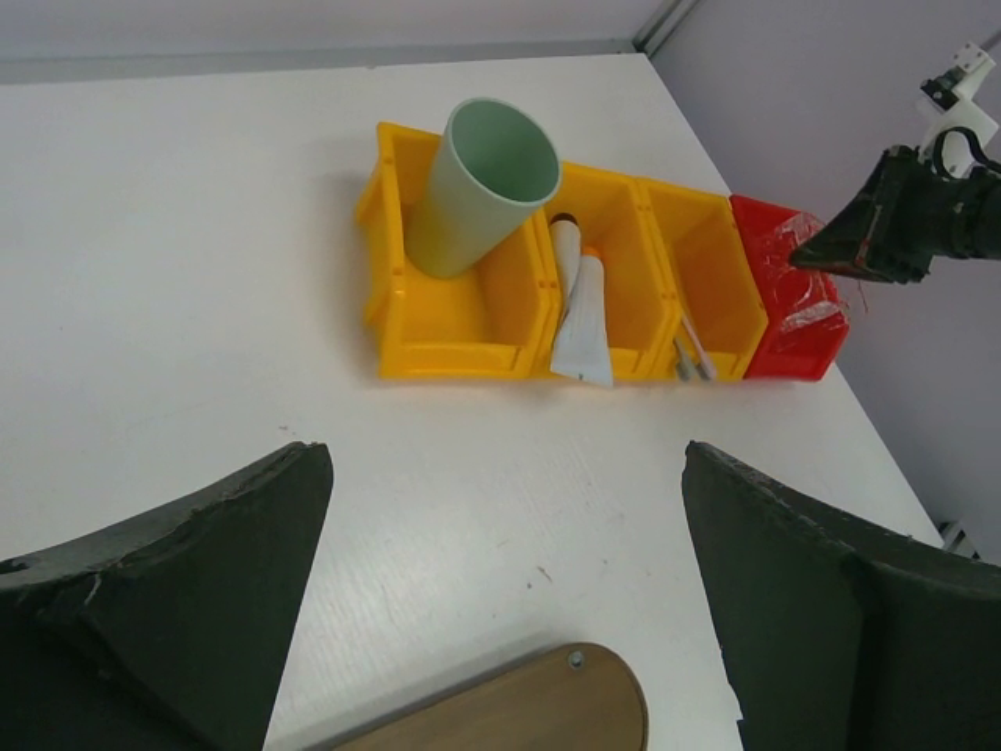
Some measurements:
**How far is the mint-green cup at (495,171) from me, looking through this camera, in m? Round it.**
It's roughly 0.47 m from the lens.

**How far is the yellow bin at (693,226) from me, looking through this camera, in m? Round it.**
It's roughly 0.63 m from the lens.

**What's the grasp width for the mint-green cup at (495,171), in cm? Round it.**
roughly 7 cm

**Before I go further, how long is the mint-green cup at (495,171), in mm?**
My estimate is 133 mm.

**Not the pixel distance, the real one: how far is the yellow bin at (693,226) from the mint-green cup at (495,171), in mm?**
About 261 mm.

